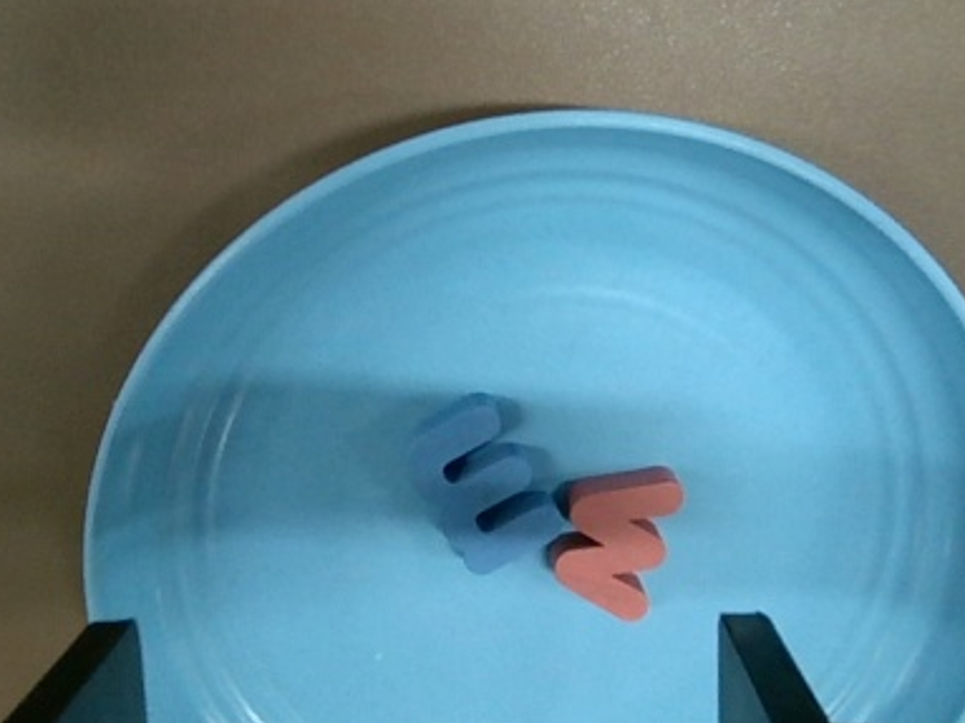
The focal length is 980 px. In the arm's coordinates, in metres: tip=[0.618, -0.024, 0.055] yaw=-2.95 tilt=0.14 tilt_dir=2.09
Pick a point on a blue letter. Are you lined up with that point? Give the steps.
Blue letter: at (485, 487)
Where the gripper would land: (433, 496)
Offset right in the picture ~ 0.011 m
Offset up in the picture ~ 0.001 m
Picture right, in the arm's axes = (cos(yaw), sin(yaw)) = (cos(-2.95), sin(-2.95)) = (-0.982, -0.190)
Picture up, in the arm's axes = (-sin(yaw), cos(yaw)) = (0.190, -0.982)
Move = offset right * picture right + offset up * picture up = 0.011 * (-0.982, -0.190) + 0.001 * (0.190, -0.982) = (-0.011, -0.003) m
New position = tip + move = (0.618, -0.024) + (-0.011, -0.003) = (0.607, -0.027) m
Distance to move = sqrt((-0.011)**2 + (-0.003)**2) = 0.011 m
Lined up (within 0.02 m)? 0.011 < 0.02, so yes
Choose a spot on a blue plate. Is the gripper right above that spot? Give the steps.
Blue plate: at (822, 321)
Where the gripper would land: (433, 496)
Offset right in the picture ~ 0.084 m
Offset up in the picture ~ 0.036 m
Picture right, in the arm's axes = (cos(yaw), sin(yaw)) = (cos(-2.95), sin(-2.95)) = (-0.982, -0.190)
Picture up, in the arm's axes = (-sin(yaw), cos(yaw)) = (0.190, -0.982)
Move = offset right * picture right + offset up * picture up = 0.084 * (-0.982, -0.190) + 0.036 * (0.190, -0.982) = (-0.076, -0.051) m
New position = tip + move = (0.618, -0.024) + (-0.076, -0.051) = (0.542, -0.075) m
Distance to move = sqrt((-0.076)**2 + (-0.051)**2) = 0.092 m
Lined up (within 0.02 m)? 0.092 >= 0.02, so no
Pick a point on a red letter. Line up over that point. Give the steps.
Red letter: at (613, 540)
Where the gripper would land: (433, 496)
Offset right in the picture ~ 0.039 m
Offset up in the picture ~ -0.013 m
Picture right, in the arm's axes = (cos(yaw), sin(yaw)) = (cos(-2.95), sin(-2.95)) = (-0.982, -0.190)
Picture up, in the arm's axes = (-sin(yaw), cos(yaw)) = (0.190, -0.982)
Move = offset right * picture right + offset up * picture up = 0.039 * (-0.982, -0.190) + (-0.013) * (0.190, -0.982) = (-0.041, 0.005) m
New position = tip + move = (0.618, -0.024) + (-0.041, 0.005) = (0.577, -0.019) m
Distance to move = sqrt((-0.041)**2 + 0.005**2) = 0.041 m
Lined up already (within 0.02 m)? 0.041 >= 0.02, so no
